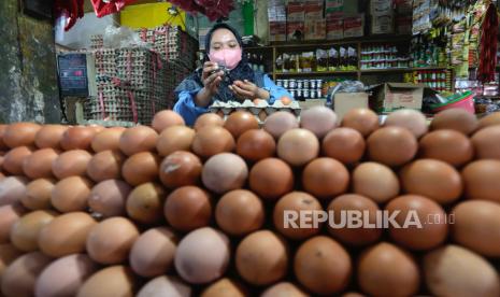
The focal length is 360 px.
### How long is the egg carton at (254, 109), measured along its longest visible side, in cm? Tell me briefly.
Approximately 29 cm.

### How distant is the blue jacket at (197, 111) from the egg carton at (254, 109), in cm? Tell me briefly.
Close to 42 cm.

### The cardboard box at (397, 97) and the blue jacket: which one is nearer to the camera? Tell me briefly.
It looks like the blue jacket is nearer.

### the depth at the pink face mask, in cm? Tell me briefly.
Around 150 cm.

